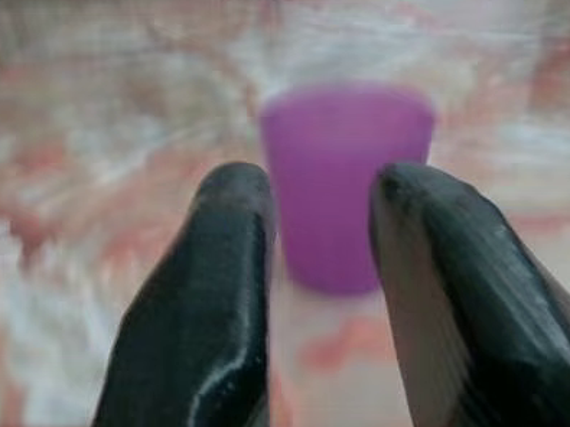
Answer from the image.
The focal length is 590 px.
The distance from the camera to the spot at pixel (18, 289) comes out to 0.266 meters.
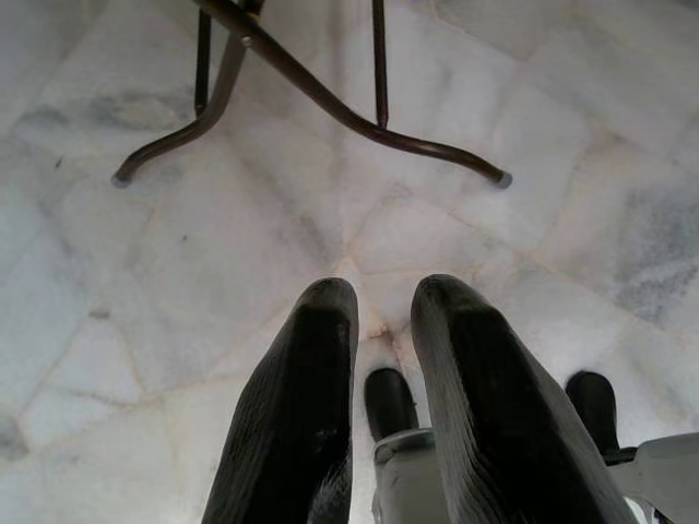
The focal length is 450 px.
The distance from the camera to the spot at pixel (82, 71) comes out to 0.805 meters.
